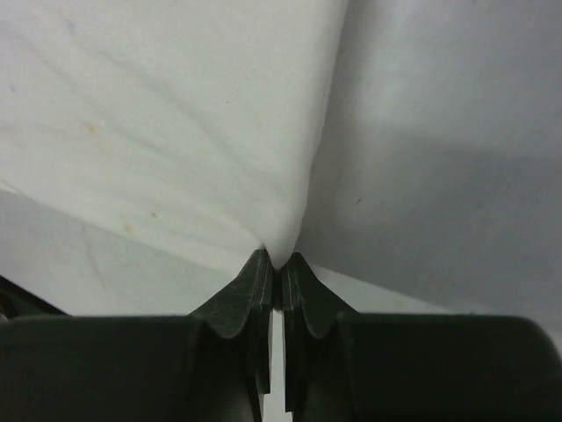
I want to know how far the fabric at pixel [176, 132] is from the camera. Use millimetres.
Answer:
147
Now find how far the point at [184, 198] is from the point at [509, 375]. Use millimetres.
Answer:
151
